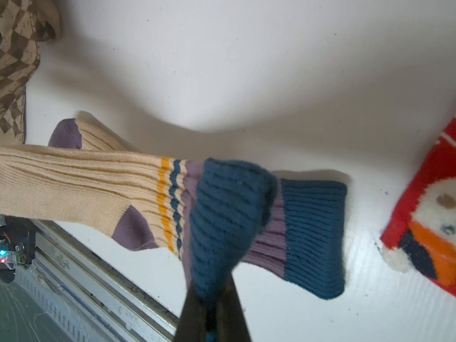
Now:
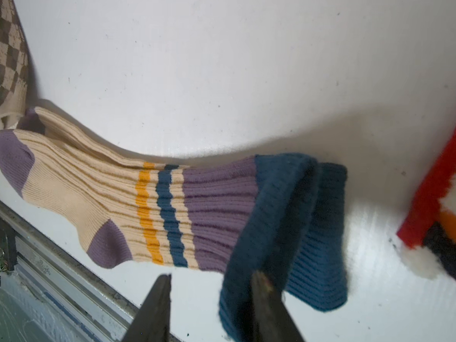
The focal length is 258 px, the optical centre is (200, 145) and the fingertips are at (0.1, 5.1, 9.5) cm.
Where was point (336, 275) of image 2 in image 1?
[336, 269]
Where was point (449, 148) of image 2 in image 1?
[418, 176]
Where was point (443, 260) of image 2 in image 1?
[412, 258]
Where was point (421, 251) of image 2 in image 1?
[397, 251]
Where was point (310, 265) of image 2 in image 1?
[316, 261]
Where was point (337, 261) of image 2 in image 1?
[337, 258]
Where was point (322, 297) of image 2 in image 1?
[325, 287]
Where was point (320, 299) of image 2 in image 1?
[324, 289]
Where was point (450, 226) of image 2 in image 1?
[417, 232]
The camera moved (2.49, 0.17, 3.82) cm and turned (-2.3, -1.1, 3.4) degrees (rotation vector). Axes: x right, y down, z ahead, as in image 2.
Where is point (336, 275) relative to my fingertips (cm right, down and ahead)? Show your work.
In image 1: (336, 269)
Lens distortion: small, but non-square pixels can throw off triangulation
Depth by eye ≈ 13.0 cm
Right of the camera ≈ 6.8 cm
Down from the camera ≈ 6.1 cm
Offset = (right, down, depth) − fingertips = (6.8, 6.1, 13.0) − (0.1, 5.1, 9.5) = (6.7, 1.0, 3.5) cm
If I closed now, would that point be between the fingertips? no
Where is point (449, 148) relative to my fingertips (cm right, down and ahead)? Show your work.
In image 1: (418, 176)
Lens distortion: small
Without the rotation = (418, 176) rotated by (2.3, 1.1, -3.4) degrees = (427, 153)
Shift in x = 427 − 449 = -22 px
Pixels from centre = 427 − 200 = 227 px
Depth = (focal length × move right − pixels from centre × move ahead) ÷ shift = (258 × 2.49 − 227 × 3.82) ÷ (-22) = (642.42 − 867.14) ÷ (-22) = -224.72 ÷ (-22) = 10.2 cm
Right of the camera = (x − centre x) × depth ÷ focal length = (449 − 200) × 10.2 ÷ 258 = 9.8 cm
Down from the camera = (y − centre y) × depth ÷ focal length = (148 − 145) × 10.2 ÷ 258 = 0.1 cm
Offset = (right, down, depth) − fingertips = (9.8, 0.1, 10.2) − (0.1, 5.1, 9.5) = (9.7, -5.0, 0.7) cm
If I closed now, would that point be between the fingertips? no
